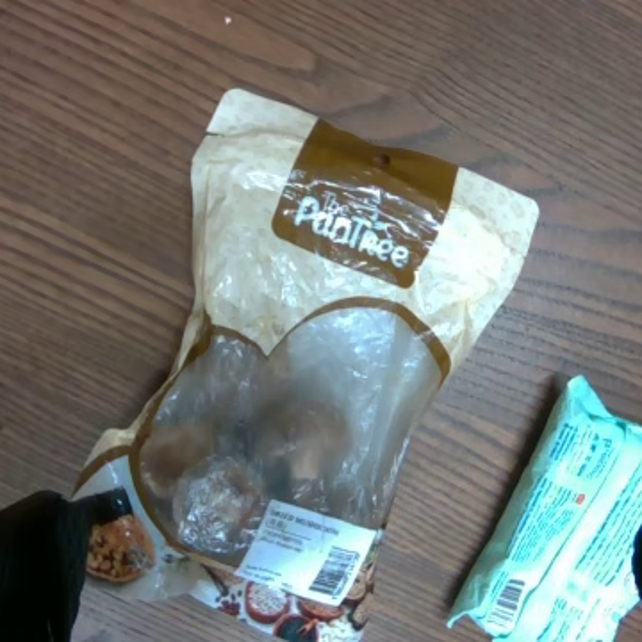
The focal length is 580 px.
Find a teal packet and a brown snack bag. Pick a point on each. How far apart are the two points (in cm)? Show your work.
Teal packet: at (550, 591), depth ≈ 26.4 cm
Brown snack bag: at (362, 241), depth ≈ 25.3 cm
Gap in the image plane ≈ 18.0 cm
Depth gap = 26.4 - 25.3 = 1.1 cm
Distance = √(gap in the image plane² + depth gap²) = √(18.0² + 1.1²) = 18.0 cm
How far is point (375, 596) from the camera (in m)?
0.276
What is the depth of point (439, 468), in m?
0.277
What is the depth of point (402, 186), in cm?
25.5
